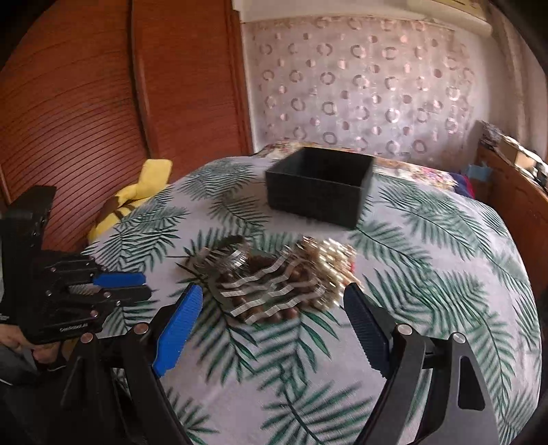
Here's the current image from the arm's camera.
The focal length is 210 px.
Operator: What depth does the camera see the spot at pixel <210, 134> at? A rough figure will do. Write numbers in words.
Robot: one thousand ninety-six millimetres
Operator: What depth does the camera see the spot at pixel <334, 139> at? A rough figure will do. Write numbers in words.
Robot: one thousand nine hundred sixty millimetres
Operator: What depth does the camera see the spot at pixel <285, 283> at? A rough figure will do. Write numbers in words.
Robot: one hundred seventy-one millimetres
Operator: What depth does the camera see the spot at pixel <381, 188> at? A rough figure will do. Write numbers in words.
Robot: three hundred twenty-one millimetres
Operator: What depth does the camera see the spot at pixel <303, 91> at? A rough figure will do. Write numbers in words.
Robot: one thousand seven hundred eighty-eight millimetres
